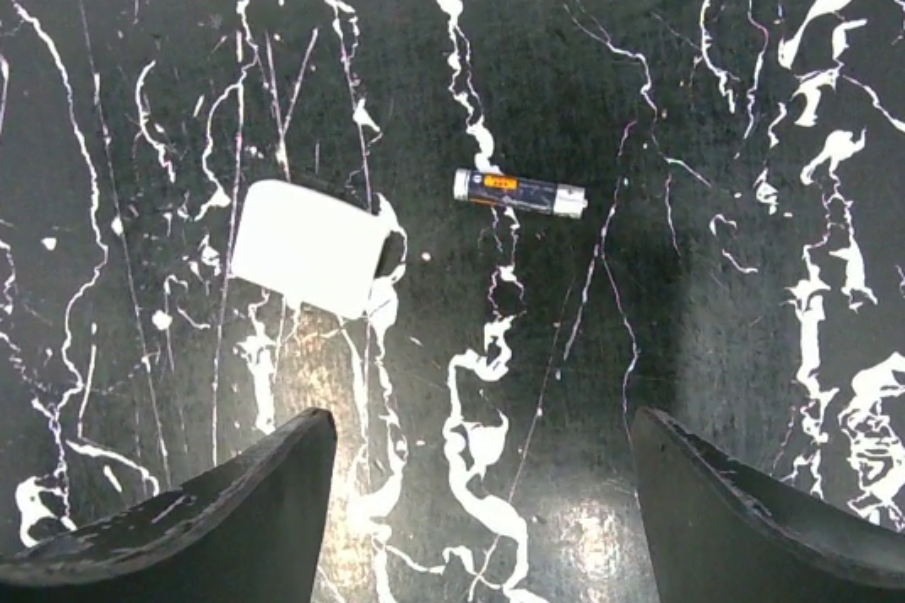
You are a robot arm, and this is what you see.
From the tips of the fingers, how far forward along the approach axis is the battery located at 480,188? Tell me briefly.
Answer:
Approximately 9.5cm.
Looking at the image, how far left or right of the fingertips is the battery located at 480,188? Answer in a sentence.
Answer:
I'd say 0.2cm to the left.
